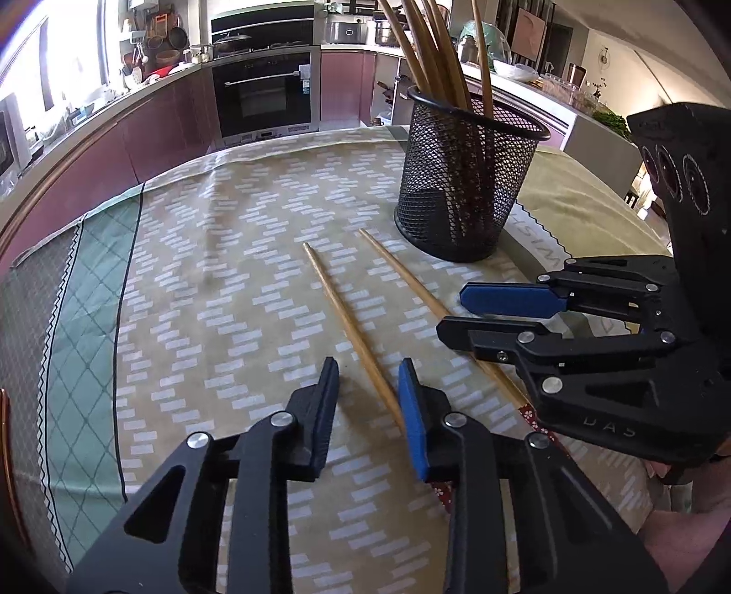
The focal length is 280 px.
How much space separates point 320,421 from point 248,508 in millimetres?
40

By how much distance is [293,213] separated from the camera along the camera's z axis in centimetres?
19.6

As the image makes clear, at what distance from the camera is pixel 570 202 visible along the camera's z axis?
257mm

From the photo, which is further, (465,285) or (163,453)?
(465,285)

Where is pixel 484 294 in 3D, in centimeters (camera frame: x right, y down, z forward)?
(6.3, -0.1, 14.3)

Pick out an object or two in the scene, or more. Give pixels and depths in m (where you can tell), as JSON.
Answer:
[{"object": "mesh holder", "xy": [466, 182]}, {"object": "patterned tablecloth", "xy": [219, 256], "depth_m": 0.165}]

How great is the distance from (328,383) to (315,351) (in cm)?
3.4

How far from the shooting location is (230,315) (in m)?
0.140

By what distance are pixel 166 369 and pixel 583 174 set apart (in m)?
0.565

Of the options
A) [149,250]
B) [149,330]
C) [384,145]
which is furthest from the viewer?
[384,145]

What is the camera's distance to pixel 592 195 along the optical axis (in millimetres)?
285

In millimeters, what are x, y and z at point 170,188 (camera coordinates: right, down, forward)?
(-181, -99, 199)

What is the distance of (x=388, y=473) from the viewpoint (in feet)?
0.331

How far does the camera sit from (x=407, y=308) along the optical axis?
15.3 centimetres

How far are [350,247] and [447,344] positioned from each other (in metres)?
0.086

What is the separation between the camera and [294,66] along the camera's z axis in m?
1.520

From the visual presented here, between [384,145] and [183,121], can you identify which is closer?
[384,145]

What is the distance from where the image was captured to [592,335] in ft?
0.480
